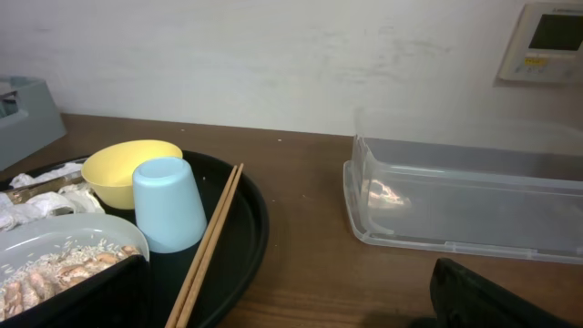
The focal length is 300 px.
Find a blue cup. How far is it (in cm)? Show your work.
Pixel: (170, 219)
Edge pixels: (155, 158), (178, 250)
Apparent size = sqrt((178 - 155)**2 + (250 - 158)**2) = 95 px
True size ~ 10.1 cm
Depth = focal length * true size / apparent size = 300 * 10.1 / 95 = 31.9 cm
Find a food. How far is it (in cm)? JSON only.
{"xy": [49, 274], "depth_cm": 27.2}
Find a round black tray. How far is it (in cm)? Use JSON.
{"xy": [238, 256], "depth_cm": 31.8}
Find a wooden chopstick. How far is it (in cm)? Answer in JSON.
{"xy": [203, 244], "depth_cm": 31.1}
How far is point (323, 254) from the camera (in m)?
0.330
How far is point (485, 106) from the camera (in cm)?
56.1
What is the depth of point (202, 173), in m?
0.454
